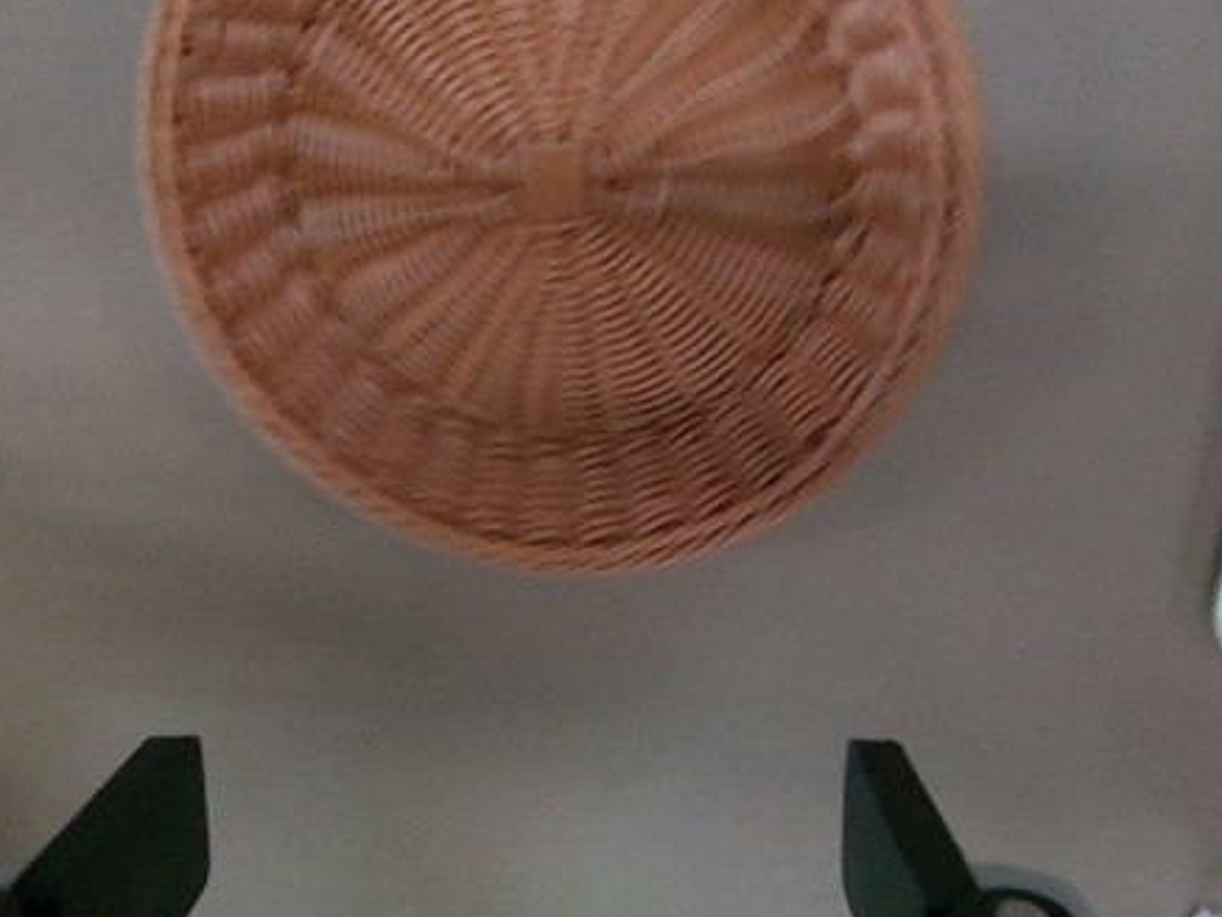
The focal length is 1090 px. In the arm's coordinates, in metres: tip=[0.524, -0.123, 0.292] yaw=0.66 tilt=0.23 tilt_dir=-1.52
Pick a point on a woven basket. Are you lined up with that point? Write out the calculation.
Woven basket: at (566, 110)
Going straight down, the gripper lands at: (673, 292)
Offset right in the picture ~ -0.040 m
Offset up in the picture ~ 0.069 m
Picture right, in the arm's axes = (cos(yaw), sin(yaw)) = (cos(0.66), sin(0.66)) = (0.790, 0.613)
Picture up, in the arm's axes = (-sin(yaw), cos(yaw)) = (-0.613, 0.790)
Move = offset right * picture right + offset up * picture up = -0.040 * (0.790, 0.613) + 0.069 * (-0.613, 0.790) = (-0.074, 0.030) m
Goal = tip + move = (0.524, -0.123) + (-0.074, 0.030) = (0.450, -0.093) m
Length of the move = sqrt((-0.074)**2 + 0.030**2) = 0.080 m
Lined up (within 0.02 m)? 0.080 >= 0.02, so no
